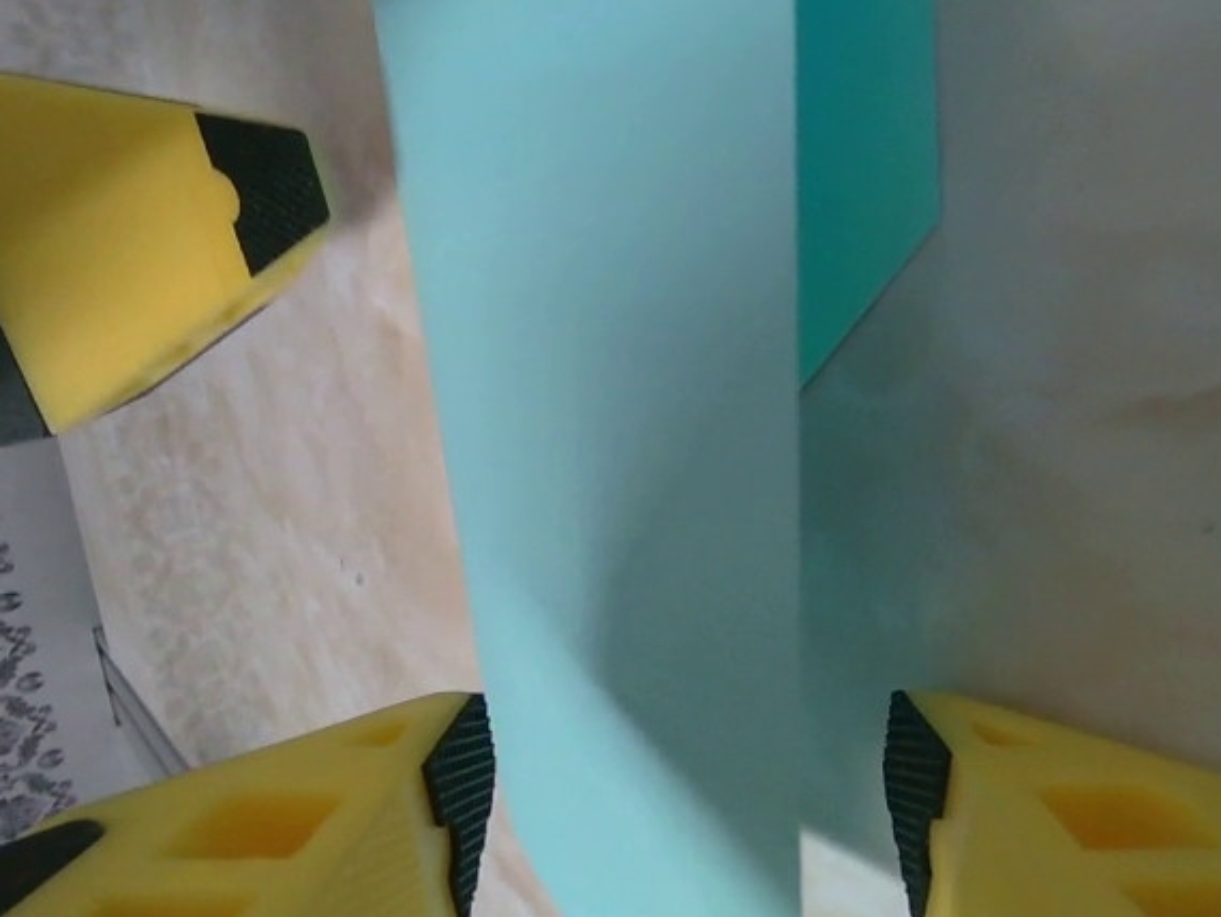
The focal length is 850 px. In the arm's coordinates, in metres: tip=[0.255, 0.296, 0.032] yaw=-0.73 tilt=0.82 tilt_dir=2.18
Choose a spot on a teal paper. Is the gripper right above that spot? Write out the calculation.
Teal paper: at (868, 52)
Going straight down, the gripper lands at: (810, 658)
Error right in the image ≈ 0.005 m
Error up in the image ≈ 0.071 m
Image right, in the arm's axes = (cos(yaw), sin(yaw)) = (cos(-0.73), sin(-0.73)) = (0.745, -0.667)
Image up, in the arm's axes = (-sin(yaw), cos(yaw)) = (0.667, 0.745)
Move = error right × image right + error up × image up = 0.005 × (0.745, -0.667) + 0.071 × (0.667, 0.745) = (0.051, 0.050) m
New position = tip + move = (0.255, 0.296) + (0.051, 0.050) = (0.306, 0.346) m
Length of the move = √(0.051² + 0.050²) = 0.071 m
Lined up (within 0.02 m)? 0.071 ≥ 0.02, so no
